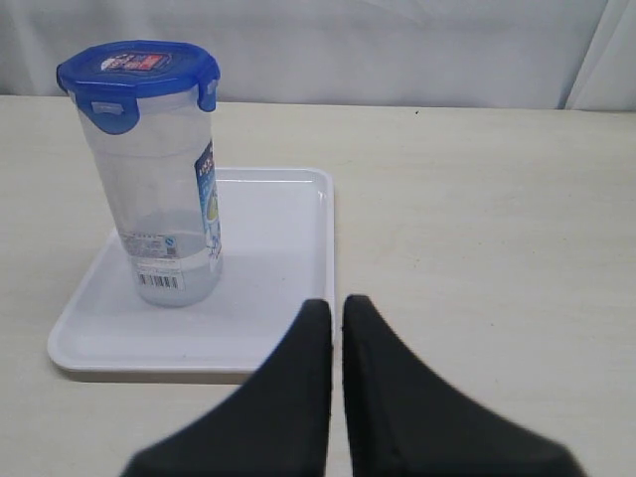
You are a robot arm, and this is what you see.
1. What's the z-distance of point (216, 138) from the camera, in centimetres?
62.4 centimetres
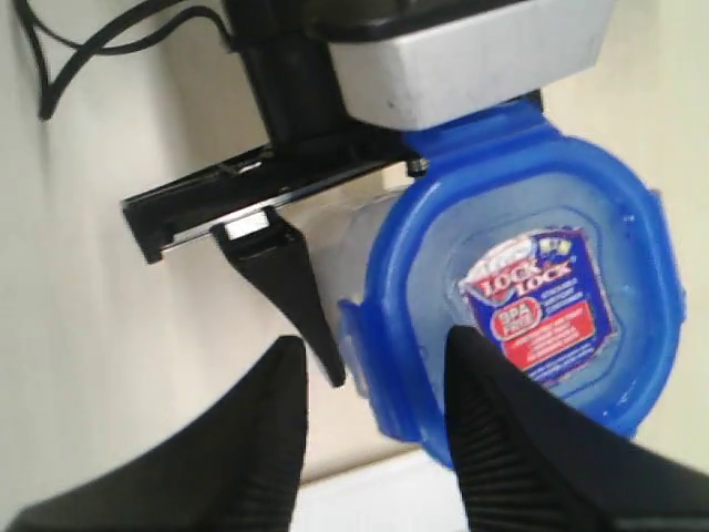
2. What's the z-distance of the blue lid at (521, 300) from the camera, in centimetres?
13.9 centimetres
